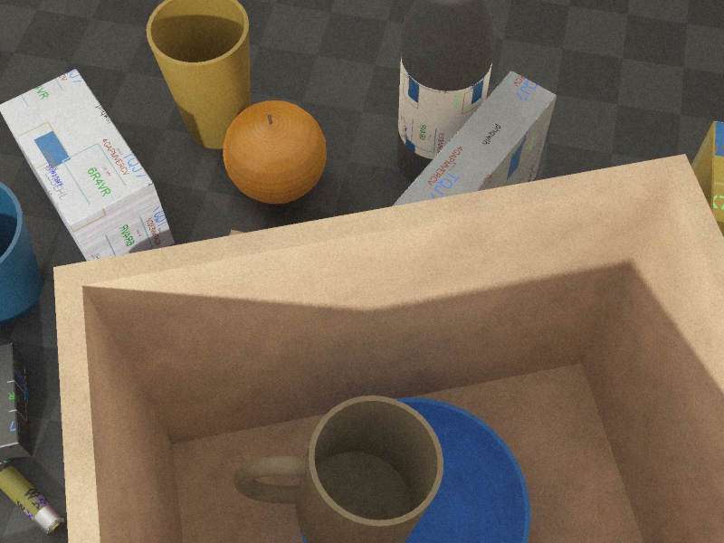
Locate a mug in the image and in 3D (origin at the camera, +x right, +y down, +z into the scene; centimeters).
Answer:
[357,471], at (-0.2, 11.8, 55.4)

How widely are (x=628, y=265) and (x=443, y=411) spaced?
14.3 cm

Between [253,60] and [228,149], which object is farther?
[253,60]

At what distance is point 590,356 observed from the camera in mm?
614

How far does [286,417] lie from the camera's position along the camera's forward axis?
24.07 inches

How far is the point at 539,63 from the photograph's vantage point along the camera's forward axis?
76.7 cm

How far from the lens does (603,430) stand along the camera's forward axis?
0.613 m

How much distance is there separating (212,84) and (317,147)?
0.275 feet

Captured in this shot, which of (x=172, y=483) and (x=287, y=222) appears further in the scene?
(x=287, y=222)

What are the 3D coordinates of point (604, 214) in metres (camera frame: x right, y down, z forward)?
(0.118, -0.028, 0.463)

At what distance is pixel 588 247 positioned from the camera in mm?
490

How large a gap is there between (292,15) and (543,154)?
24.4 cm

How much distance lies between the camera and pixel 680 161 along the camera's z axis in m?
0.451

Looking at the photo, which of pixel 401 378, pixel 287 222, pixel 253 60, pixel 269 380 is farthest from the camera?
pixel 253 60

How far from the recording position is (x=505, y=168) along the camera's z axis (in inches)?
24.45

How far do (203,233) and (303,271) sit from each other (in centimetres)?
25.7

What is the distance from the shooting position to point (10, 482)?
23.14 inches

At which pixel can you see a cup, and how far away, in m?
(207,82), 0.649 m

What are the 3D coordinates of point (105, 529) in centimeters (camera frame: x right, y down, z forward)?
(-10.3, 10.3, 37.9)
